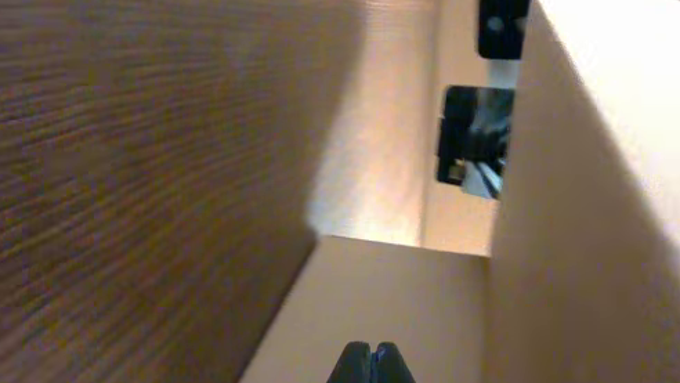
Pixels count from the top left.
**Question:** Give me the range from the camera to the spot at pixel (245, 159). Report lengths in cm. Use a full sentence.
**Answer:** In camera coordinates, the spot at pixel (245, 159) has a depth of 17.9 cm.

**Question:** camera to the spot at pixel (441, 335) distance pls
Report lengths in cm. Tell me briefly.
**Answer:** The depth of the spot at pixel (441, 335) is 19.9 cm.

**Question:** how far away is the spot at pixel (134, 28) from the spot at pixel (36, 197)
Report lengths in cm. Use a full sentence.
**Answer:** The vector from the spot at pixel (36, 197) to the spot at pixel (134, 28) has a length of 4.9 cm.

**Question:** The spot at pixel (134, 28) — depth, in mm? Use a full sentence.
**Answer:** The distance between the lens and the spot at pixel (134, 28) is 119 mm.

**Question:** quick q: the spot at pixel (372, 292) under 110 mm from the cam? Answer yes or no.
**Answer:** No

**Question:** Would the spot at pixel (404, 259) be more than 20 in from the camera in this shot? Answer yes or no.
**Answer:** No

